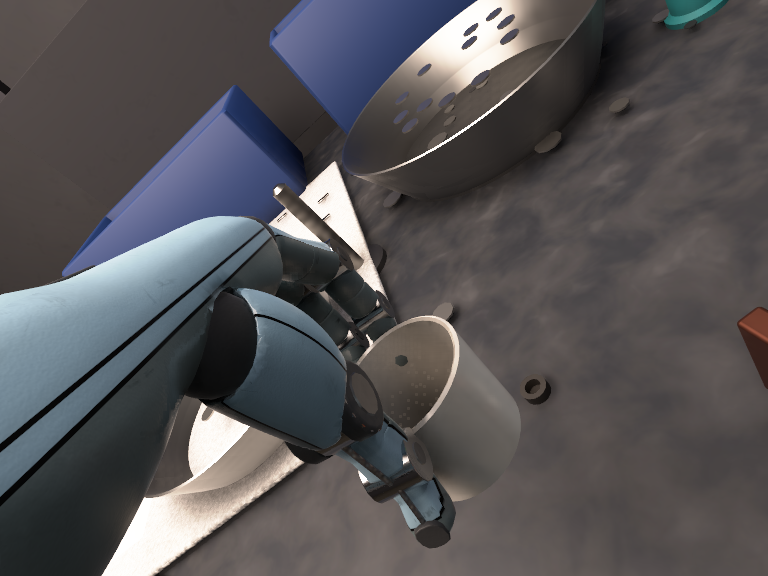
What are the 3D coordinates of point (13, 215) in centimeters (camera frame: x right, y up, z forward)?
(-159.0, 31.1, 205.6)

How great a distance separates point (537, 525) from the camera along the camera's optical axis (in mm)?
285

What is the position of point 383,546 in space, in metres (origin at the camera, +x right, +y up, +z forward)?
(0.000, -0.186, 0.345)

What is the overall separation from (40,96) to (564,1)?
123.4 centimetres

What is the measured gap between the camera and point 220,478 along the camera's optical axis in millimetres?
460

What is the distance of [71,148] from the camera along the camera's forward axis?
126.5 centimetres

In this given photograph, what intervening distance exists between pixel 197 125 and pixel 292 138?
0.979 feet

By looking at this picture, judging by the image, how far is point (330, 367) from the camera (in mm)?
121

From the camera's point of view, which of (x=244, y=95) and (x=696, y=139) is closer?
(x=696, y=139)

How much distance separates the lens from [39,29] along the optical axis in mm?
1747

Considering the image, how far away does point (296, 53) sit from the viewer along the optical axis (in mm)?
861

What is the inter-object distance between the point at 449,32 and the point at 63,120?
3.420 feet

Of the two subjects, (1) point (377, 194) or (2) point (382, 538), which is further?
(1) point (377, 194)

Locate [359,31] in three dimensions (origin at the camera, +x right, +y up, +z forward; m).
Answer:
(-0.044, 0.462, 0.862)

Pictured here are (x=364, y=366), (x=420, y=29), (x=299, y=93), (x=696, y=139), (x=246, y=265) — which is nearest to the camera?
(x=246, y=265)

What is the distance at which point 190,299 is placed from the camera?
0.094m

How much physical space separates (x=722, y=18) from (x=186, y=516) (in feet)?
2.434

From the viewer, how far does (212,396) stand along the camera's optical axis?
106mm

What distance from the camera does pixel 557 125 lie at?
51.8 centimetres

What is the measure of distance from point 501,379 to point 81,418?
33.9cm

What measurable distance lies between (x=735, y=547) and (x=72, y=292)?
28.4 cm

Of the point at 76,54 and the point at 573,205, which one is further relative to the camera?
the point at 76,54

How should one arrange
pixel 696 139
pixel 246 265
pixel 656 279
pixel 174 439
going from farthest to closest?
pixel 174 439 > pixel 696 139 > pixel 656 279 > pixel 246 265
